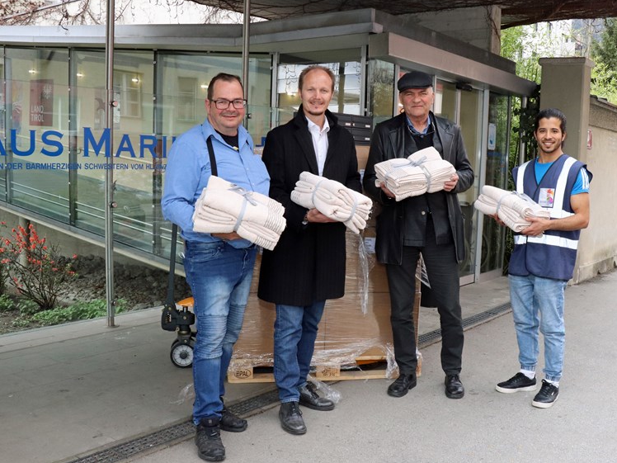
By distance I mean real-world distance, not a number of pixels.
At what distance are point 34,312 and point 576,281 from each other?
6.58 meters

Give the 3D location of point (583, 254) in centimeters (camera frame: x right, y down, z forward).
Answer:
(347, 29, 818)

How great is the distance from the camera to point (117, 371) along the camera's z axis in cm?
437

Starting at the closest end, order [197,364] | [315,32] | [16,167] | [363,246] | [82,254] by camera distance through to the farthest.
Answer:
[197,364] → [363,246] → [16,167] → [315,32] → [82,254]

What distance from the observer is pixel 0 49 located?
9.29m

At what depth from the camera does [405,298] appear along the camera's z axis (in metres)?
4.11

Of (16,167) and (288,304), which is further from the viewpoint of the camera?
(16,167)

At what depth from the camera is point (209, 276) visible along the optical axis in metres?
3.14

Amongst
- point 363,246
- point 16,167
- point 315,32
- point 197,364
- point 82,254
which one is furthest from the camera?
point 82,254

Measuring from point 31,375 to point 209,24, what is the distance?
4.65 metres

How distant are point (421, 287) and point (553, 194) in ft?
3.63

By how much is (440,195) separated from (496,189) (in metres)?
0.33

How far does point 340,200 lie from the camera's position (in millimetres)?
3354

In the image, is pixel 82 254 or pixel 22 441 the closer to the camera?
pixel 22 441

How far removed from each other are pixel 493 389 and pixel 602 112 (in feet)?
18.0

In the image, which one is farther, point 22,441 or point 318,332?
point 318,332

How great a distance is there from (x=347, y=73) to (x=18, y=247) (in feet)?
13.4

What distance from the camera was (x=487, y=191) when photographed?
3.93m

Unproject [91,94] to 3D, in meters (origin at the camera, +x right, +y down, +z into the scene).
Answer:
(-1.79, -1.13, 5.49)

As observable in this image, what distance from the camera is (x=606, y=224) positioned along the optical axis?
29.2ft

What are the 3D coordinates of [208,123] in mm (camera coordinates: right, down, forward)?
(-483, -521, 3191)

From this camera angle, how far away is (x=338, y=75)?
653 centimetres

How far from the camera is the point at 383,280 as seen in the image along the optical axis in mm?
4426
